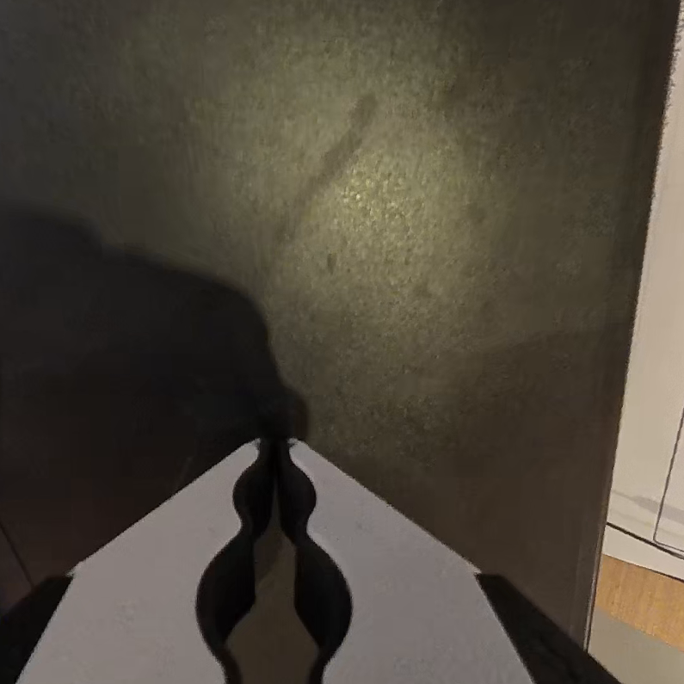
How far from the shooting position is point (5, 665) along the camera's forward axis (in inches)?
2.79

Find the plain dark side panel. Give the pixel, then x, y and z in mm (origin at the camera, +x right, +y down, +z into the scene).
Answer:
(214, 91), at (-22, -37, 125)

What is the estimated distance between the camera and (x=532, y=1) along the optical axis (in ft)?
0.446

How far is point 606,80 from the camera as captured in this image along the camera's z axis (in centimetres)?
14.4

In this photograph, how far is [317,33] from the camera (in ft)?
0.417

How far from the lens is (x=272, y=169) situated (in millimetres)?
131

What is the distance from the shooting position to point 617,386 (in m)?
0.172

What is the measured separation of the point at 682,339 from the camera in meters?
0.247

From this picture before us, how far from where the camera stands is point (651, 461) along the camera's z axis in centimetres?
26.7
